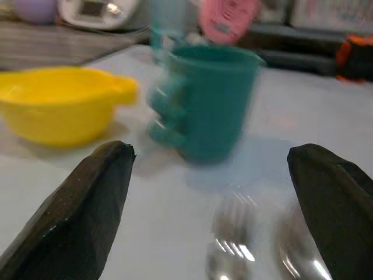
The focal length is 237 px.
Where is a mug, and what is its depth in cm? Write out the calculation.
Position in the image: (212, 101)
Edge pixels: (156, 84), (244, 114)
Apparent size = √((244 - 156)² + (114 - 84)²) = 93 px
True size ≈ 7.2 cm
Distance = focal length · true size / apparent size = 237 · 7.2 / 93 = 18.3 cm
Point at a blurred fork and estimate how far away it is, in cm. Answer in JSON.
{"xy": [230, 236], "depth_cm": 15.2}
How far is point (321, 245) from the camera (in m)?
0.078
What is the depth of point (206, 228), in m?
0.157
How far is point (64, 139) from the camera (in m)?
0.203
